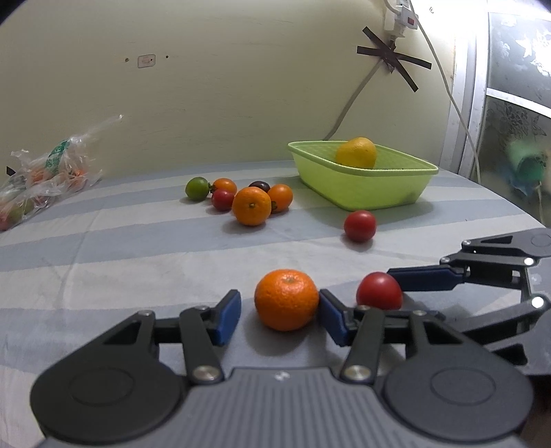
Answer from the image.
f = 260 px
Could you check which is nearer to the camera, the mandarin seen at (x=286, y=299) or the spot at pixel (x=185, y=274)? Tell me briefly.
Should be the mandarin seen at (x=286, y=299).
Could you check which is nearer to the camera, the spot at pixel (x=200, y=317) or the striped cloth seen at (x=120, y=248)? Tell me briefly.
Should be the spot at pixel (x=200, y=317).
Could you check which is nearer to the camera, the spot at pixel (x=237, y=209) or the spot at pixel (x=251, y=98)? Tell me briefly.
Should be the spot at pixel (x=237, y=209).
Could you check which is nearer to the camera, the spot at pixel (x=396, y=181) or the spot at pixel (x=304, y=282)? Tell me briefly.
Should be the spot at pixel (x=304, y=282).
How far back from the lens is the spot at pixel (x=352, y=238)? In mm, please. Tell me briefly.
Somewhere near 230 mm.
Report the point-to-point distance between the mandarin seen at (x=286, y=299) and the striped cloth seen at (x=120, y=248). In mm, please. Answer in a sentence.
I get 176 mm.
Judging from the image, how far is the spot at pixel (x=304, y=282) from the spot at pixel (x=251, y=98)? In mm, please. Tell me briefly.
About 408 mm, straight-line.
